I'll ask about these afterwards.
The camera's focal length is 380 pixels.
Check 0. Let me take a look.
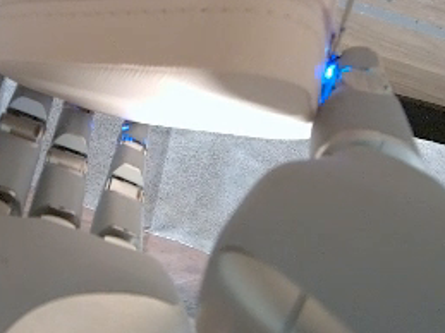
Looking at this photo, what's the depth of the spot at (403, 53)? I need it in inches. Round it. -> 18
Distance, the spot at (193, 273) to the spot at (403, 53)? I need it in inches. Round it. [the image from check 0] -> 14
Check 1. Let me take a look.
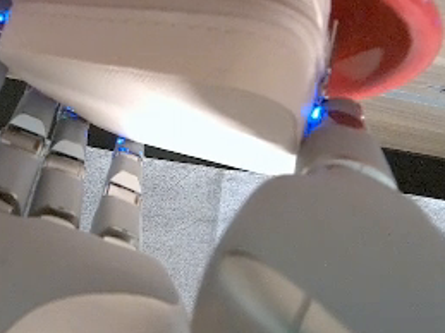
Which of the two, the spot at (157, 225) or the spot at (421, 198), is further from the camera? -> spot at (421, 198)
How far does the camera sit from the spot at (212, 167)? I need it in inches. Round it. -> 21
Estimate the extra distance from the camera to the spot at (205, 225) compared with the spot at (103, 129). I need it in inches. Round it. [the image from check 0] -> 3
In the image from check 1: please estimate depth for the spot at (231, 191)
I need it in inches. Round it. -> 21
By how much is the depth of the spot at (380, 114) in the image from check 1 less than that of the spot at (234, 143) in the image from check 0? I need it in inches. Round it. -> 5
